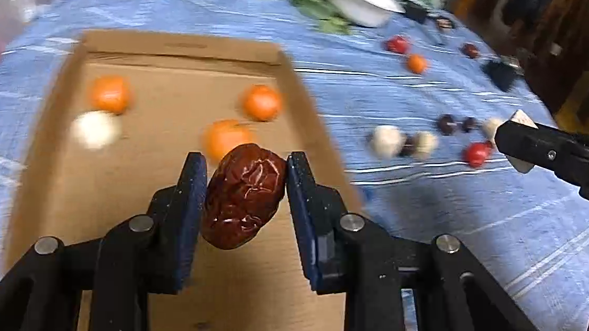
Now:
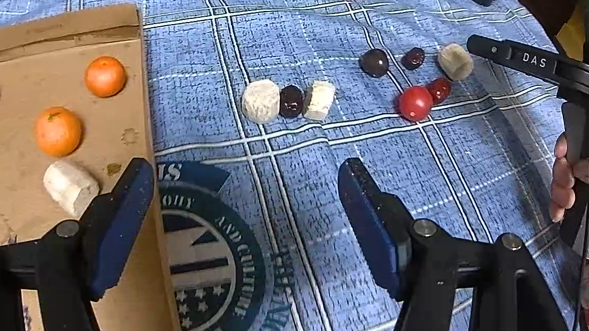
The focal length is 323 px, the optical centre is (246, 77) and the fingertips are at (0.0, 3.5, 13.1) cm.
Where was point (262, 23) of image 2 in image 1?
[365, 83]
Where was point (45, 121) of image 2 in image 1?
[225, 130]
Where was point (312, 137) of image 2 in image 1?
[421, 171]
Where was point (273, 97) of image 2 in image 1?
[396, 139]
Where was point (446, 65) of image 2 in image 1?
[489, 133]
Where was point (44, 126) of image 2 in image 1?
[224, 135]
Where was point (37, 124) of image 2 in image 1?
[214, 132]
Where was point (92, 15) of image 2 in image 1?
[239, 45]
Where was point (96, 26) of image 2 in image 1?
[236, 56]
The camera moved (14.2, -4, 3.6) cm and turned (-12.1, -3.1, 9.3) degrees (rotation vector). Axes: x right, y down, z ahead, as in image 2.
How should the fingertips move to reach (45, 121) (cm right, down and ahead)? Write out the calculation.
Same point in image 1: (225, 130)
Lens distortion: too large to triangulate
Estimated depth ≈ 19.1 cm
Right of the camera ≈ -14.0 cm
Down from the camera ≈ 3.0 cm
Offset = (right, down, depth) - fingertips = (-14.0, 3.0, 19.1) - (0.0, 3.5, 13.1) = (-14.0, -0.5, 6.0) cm
If I closed now, would that point be between the fingertips? no
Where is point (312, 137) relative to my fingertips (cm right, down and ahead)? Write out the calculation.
Same point in image 1: (421, 171)
Lens distortion: too large to triangulate
Estimated depth ≈ 23.5 cm
Right of the camera ≈ 4.9 cm
Down from the camera ≈ 4.5 cm
Offset = (right, down, depth) - fingertips = (4.9, 4.5, 23.5) - (0.0, 3.5, 13.1) = (4.9, 1.0, 10.4) cm
If I closed now, would that point be between the fingertips? no
